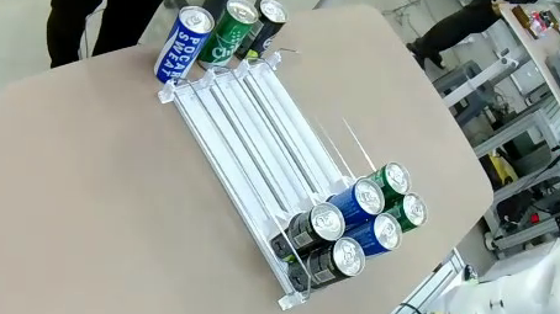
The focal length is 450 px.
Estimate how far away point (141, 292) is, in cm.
56.4
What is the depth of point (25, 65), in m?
1.534
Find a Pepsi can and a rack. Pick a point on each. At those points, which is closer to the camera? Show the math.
Pepsi can: at (378, 237), depth ≈ 56.9 cm
Rack: at (268, 157), depth ≈ 70.7 cm
Depths: 56.9 < 70.7
Closer to the camera: Pepsi can
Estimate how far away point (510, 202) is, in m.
2.286
